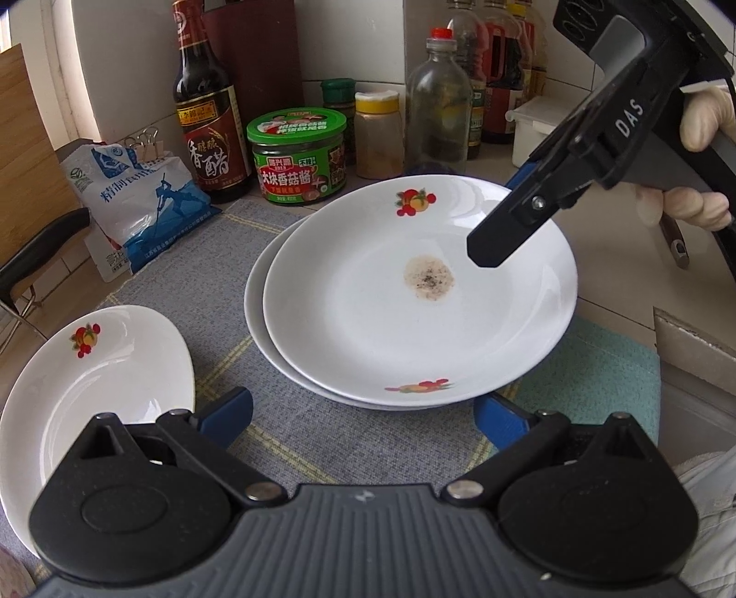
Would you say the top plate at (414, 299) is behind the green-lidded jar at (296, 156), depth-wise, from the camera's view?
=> No.
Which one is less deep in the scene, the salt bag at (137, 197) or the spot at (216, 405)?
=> The spot at (216, 405).
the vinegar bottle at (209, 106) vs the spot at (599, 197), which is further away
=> The spot at (599, 197).
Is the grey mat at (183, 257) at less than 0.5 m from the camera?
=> Yes.
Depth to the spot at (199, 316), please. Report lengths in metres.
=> Approximately 0.229 m.
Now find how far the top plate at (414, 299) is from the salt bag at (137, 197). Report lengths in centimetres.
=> Approximately 27.1 cm.
